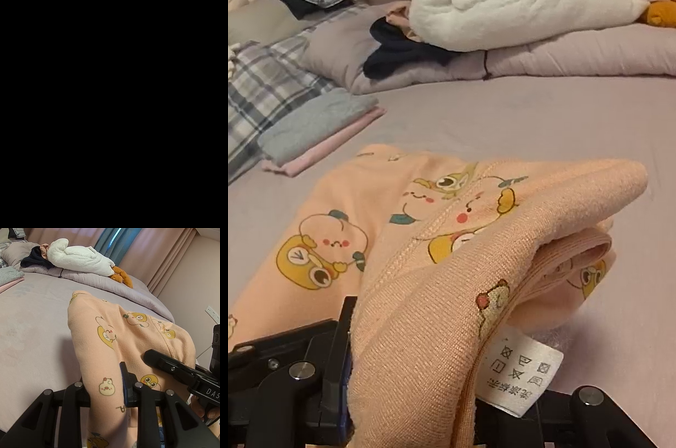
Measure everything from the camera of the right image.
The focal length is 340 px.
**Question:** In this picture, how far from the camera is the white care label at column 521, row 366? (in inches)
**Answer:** 3.0

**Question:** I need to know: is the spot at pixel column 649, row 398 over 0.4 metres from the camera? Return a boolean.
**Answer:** False

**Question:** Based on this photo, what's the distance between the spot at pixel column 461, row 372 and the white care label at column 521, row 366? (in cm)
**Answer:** 1.9

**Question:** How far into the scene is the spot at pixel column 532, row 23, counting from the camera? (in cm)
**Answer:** 55.9

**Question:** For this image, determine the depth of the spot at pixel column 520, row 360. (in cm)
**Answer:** 7.6

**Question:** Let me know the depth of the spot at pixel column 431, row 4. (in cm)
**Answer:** 59.3

